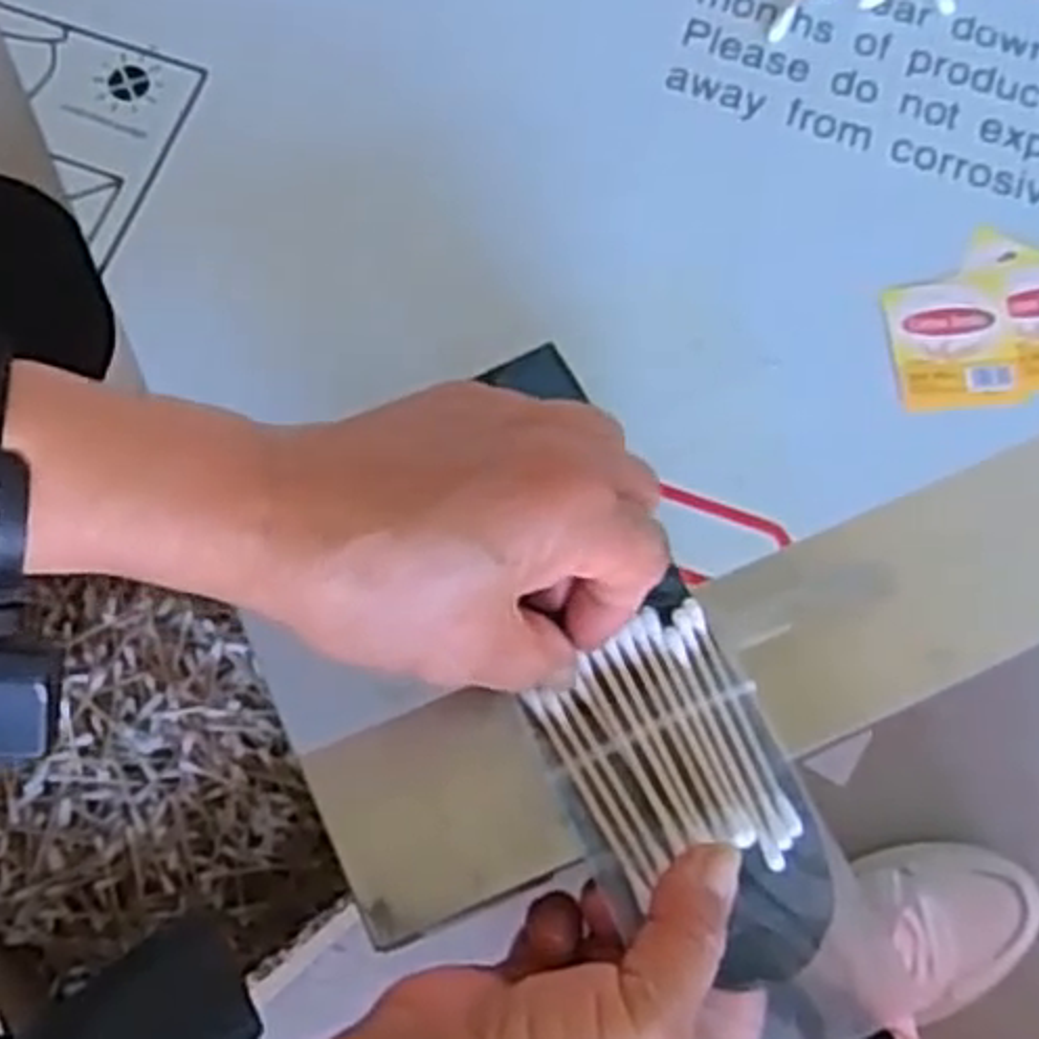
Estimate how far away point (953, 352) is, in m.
0.417
